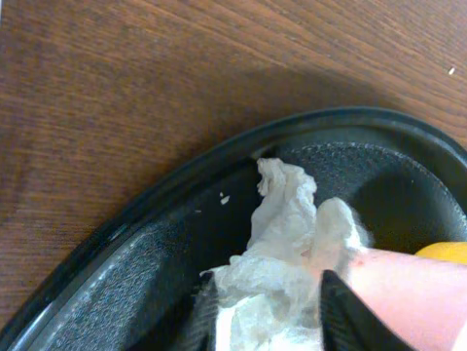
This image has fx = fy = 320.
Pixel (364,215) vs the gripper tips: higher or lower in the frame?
higher
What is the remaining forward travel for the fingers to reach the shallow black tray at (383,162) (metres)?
0.102 metres
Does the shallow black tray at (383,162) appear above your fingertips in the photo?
yes
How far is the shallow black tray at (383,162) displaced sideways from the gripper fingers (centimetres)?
6.7 centimetres right
